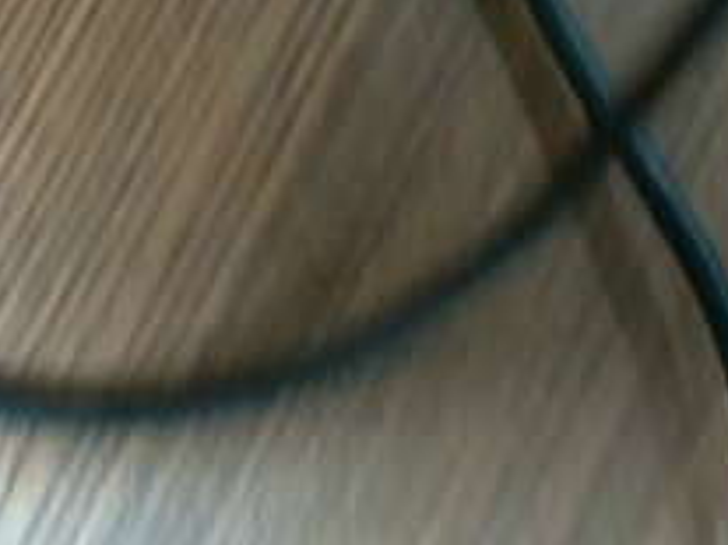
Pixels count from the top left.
3D distance between the point at column 585, row 167 and the point at column 47, row 152: 3.3in
depth to the point at column 174, row 515: 7.0in
depth of the point at column 163, row 346: 7.0in
